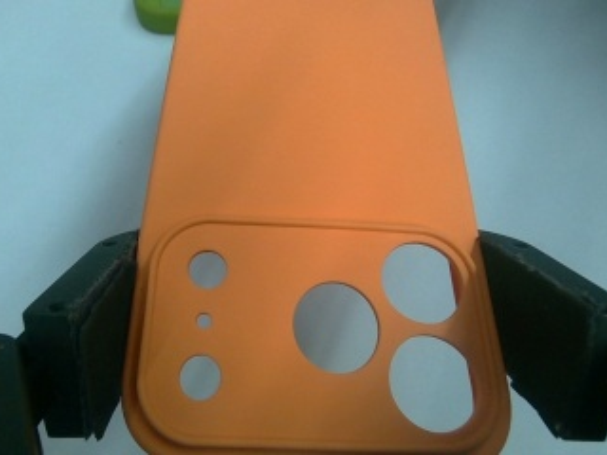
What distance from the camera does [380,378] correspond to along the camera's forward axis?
7.6 cm

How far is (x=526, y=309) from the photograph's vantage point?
0.252 ft

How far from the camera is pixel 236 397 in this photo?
7.2cm

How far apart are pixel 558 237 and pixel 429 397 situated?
0.326 feet

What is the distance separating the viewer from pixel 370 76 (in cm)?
9.9

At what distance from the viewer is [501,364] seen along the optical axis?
8.0 cm

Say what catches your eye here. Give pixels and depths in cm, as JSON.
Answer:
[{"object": "orange phone case", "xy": [306, 190], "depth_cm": 8.7}]

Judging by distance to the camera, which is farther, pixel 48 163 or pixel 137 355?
pixel 48 163

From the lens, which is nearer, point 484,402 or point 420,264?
point 484,402

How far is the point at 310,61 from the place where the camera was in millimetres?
99

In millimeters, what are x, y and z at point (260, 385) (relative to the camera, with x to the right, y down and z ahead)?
(-8, 28, 73)

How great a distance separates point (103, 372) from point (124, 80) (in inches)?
6.73

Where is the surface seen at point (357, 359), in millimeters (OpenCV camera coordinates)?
(21, 52, 165)

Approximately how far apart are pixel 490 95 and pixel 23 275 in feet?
0.784

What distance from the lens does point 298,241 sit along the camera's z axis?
0.273 ft

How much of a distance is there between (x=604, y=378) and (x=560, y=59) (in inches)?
9.26

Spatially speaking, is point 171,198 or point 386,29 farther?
point 386,29

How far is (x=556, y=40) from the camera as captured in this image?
0.248m
